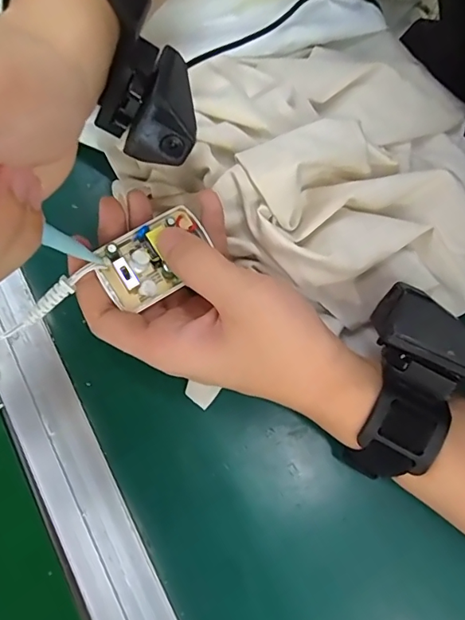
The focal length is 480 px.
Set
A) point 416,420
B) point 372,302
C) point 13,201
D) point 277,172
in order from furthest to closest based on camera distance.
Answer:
point 372,302
point 277,172
point 416,420
point 13,201

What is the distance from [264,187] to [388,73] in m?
0.127

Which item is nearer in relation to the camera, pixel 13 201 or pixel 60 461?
pixel 13 201

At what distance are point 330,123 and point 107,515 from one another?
9.79 inches

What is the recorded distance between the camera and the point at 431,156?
30.5cm

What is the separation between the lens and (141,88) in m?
0.218

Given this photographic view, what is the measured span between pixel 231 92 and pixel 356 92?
3.15 inches

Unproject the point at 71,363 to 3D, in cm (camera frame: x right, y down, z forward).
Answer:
(-9.7, 3.2, 29.0)

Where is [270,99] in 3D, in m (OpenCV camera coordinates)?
(0.022, -0.124, 0.286)

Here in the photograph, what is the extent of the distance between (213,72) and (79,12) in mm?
141

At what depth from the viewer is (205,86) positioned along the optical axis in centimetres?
29.3

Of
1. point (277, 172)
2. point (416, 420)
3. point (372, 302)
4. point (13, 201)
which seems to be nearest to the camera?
point (13, 201)

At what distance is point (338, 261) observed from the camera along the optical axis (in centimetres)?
25.6

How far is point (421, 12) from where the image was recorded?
789 mm

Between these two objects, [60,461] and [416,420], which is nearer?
[416,420]

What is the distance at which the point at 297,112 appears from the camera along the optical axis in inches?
11.31

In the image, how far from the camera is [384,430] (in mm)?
224

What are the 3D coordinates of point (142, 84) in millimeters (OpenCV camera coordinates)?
(-40, -101, 218)

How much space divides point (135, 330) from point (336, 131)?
0.487ft

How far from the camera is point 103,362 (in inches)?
11.59

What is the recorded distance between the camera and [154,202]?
288mm

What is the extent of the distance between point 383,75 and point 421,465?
0.231 m

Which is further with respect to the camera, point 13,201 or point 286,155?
point 286,155
